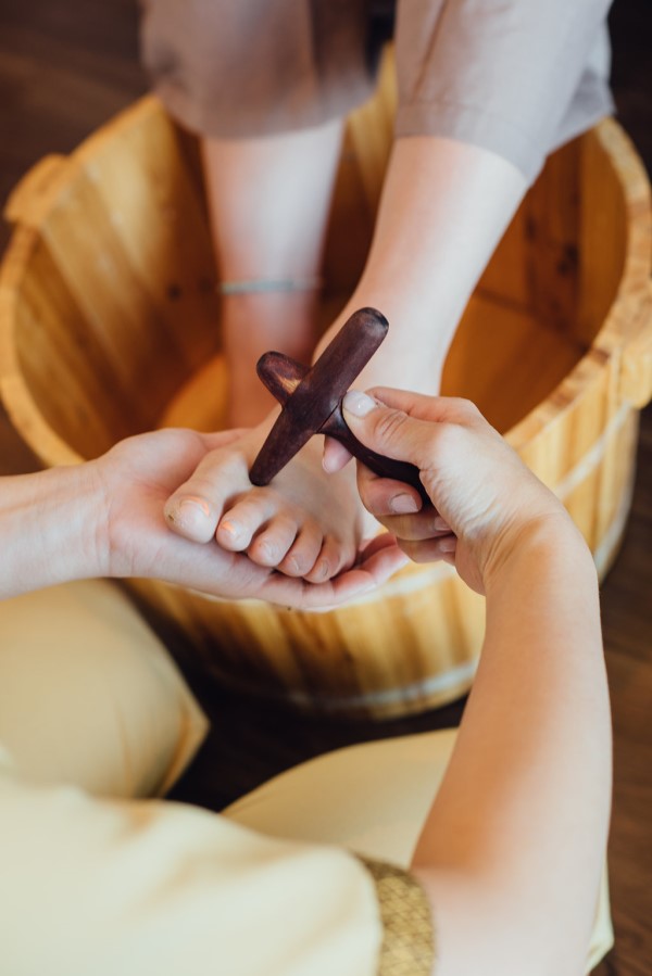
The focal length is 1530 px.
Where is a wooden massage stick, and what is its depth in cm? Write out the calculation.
Position in the image: (323, 402)
Endpoints: (268, 482), (360, 308)
Size in the image = √((360 − 268)² + (482 − 308)²) = 197 px
Actual size ≈ 8.7 cm
Depth = focal length × actual size ÷ size in the image = 1530 × 8.7 ÷ 197 = 67.6 cm
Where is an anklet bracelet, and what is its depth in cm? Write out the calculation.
Position in the image: (268, 286)
Endpoints: (217, 288), (323, 282)
Size in the image = √((323 − 217)² + (288 − 282)²) = 106 px
Actual size ≈ 7.1 cm
Depth = focal length × actual size ÷ size in the image = 1530 × 7.1 ÷ 106 = 102.5 cm
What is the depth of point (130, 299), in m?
1.105
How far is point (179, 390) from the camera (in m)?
1.141
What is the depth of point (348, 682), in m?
0.934
